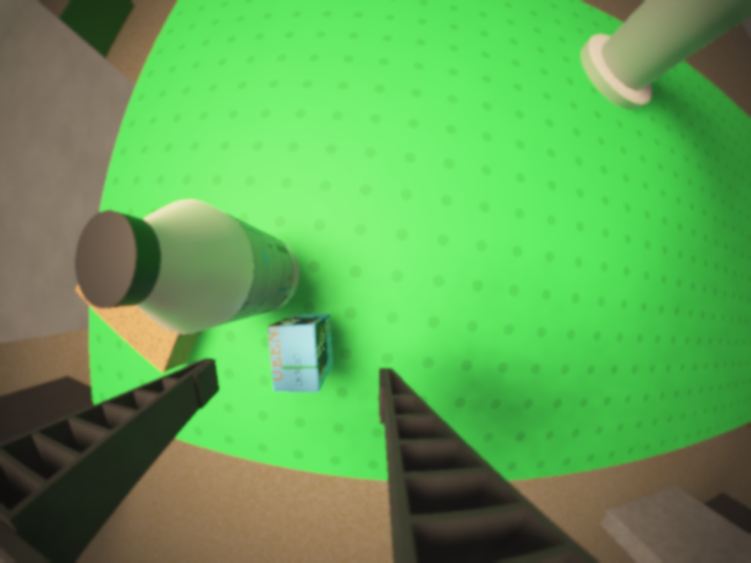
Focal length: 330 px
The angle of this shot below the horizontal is 89°.
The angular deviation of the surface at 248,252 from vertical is 0°.
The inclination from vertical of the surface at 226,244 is 27°.
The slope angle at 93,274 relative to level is 0°.
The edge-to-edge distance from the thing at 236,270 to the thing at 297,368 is 1.0 cm.
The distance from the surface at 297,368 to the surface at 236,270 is 6.9 cm.
